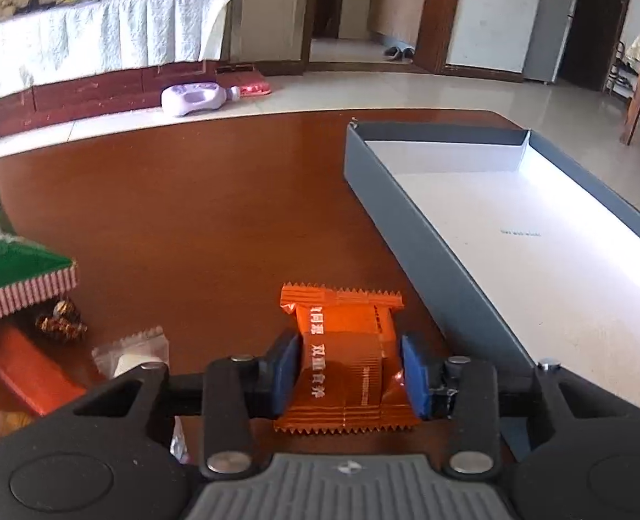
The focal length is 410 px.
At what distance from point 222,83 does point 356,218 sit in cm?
176.7

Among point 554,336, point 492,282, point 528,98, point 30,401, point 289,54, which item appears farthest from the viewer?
point 528,98

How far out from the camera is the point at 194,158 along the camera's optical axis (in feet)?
1.025

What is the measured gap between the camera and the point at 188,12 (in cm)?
141.1

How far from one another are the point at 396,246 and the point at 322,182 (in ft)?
0.307

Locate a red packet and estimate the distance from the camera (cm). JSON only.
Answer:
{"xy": [23, 373], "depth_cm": 13.6}

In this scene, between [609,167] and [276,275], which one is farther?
[609,167]

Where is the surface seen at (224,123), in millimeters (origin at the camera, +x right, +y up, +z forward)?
(-93, 131, 373)

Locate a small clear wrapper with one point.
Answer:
(138, 351)

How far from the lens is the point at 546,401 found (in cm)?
8.1

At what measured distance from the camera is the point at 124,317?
0.183 m

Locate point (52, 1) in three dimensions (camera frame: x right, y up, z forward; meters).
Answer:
(-1.390, 1.276, 1.423)

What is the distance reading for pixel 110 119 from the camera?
1.550 meters

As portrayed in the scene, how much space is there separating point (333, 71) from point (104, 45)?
1.399 meters

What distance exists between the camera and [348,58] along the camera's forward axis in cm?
265.9

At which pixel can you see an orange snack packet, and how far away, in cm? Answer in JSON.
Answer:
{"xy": [347, 356], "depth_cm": 13.5}

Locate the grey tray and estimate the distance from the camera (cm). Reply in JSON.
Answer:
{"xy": [407, 208], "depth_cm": 20.7}

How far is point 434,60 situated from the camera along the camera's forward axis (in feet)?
8.391

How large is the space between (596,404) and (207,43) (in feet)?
6.009

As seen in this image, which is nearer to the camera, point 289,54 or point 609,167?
point 609,167

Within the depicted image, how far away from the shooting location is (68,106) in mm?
1492
